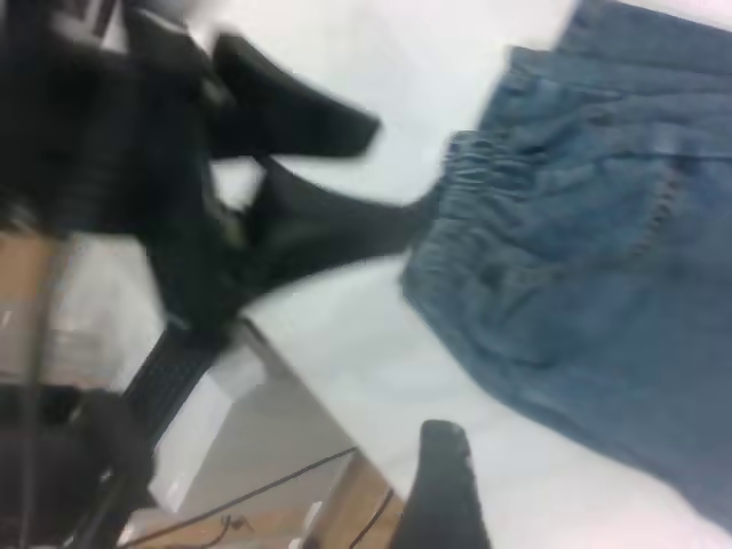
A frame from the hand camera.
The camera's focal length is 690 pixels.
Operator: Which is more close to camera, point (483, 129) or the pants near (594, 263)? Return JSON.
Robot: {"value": "pants near (594, 263)"}
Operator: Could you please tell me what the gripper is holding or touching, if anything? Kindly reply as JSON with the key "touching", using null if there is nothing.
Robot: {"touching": "blue denim garment"}
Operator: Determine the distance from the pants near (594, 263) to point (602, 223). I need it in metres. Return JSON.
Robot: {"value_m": 0.023}
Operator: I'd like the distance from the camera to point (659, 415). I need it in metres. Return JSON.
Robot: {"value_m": 0.366}
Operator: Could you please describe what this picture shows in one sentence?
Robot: A black robotic gripper reaches toward a folded blue denim garment with a gathered elastic waistband on a white surface, with a blurry, cluttered area and cables beyond the surface's edge.
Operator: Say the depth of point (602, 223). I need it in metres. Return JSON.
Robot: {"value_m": 0.398}
